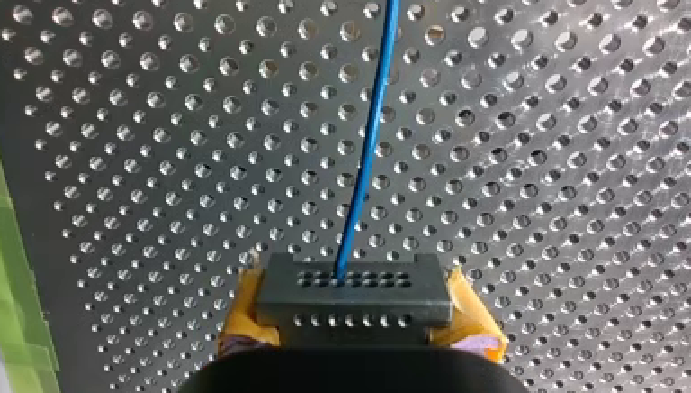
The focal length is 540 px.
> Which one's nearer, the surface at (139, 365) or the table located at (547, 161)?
The closer one is the table located at (547, 161).
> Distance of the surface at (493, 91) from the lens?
Roughly 10.6 inches.
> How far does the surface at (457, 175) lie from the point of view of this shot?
Maybe 11.6 inches.
